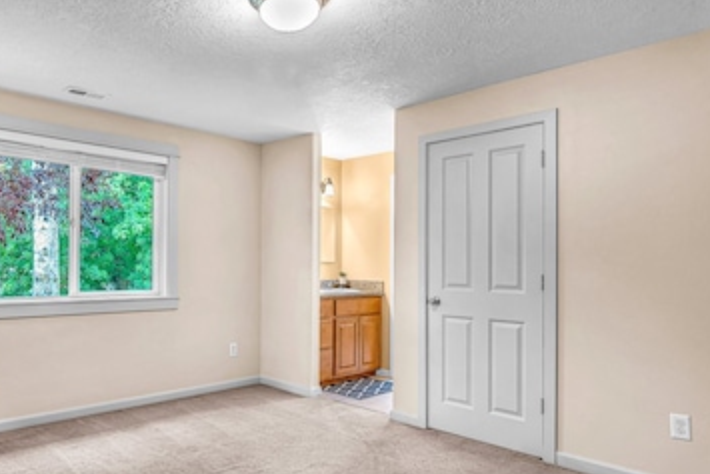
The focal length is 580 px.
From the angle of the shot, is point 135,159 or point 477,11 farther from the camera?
point 135,159

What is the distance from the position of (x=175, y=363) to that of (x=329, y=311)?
1.55 m

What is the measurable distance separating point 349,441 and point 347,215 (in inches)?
127

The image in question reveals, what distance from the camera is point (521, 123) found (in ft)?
12.9

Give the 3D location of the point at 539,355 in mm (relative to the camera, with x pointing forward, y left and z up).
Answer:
(3774, -1075, -727)

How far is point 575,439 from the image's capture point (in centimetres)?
362

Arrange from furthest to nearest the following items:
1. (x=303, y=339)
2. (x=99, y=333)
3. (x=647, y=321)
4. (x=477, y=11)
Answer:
(x=303, y=339) → (x=99, y=333) → (x=647, y=321) → (x=477, y=11)

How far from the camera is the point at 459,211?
4.17 meters

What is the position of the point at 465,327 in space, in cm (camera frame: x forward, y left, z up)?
(411, -70, -62)

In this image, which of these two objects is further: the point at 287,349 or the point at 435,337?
the point at 287,349

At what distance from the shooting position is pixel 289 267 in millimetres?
5278

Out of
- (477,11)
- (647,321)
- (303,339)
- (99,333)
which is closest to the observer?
(477,11)

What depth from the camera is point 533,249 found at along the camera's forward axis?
384cm

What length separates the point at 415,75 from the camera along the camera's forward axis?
378cm

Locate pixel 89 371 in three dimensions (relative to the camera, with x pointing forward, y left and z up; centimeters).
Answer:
(405, 201, -102)

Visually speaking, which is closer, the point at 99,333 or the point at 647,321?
the point at 647,321

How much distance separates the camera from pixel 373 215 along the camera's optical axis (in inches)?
253

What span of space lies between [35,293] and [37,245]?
350 millimetres

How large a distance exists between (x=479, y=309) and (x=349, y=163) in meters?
3.08

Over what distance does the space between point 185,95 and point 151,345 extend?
2.03 meters

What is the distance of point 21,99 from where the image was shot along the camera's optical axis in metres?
3.73

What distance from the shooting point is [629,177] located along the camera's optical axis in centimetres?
353

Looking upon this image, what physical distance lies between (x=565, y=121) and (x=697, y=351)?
4.71 feet
